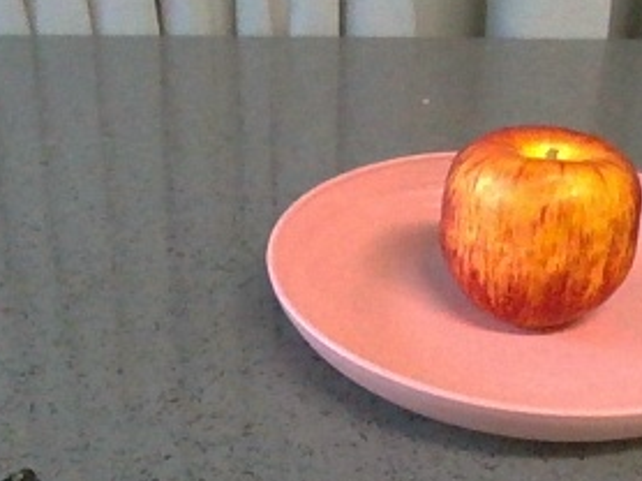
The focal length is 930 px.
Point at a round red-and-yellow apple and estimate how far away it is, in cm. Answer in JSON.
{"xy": [539, 206], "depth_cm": 29.2}
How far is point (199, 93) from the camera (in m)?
0.589
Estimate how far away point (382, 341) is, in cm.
32.4
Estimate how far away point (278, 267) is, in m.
0.322
